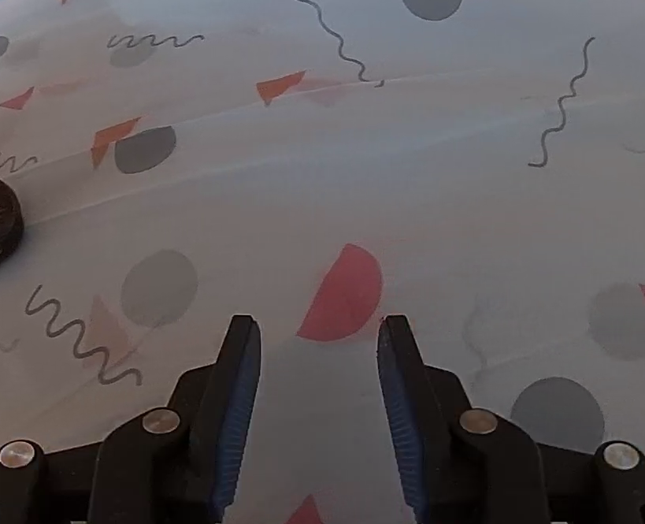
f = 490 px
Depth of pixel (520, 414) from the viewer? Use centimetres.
13.1

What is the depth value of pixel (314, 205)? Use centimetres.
17.7

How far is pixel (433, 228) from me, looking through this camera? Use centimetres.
16.7

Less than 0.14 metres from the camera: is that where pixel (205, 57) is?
no

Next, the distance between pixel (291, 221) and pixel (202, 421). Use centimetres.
10.2

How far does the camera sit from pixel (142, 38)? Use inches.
10.0

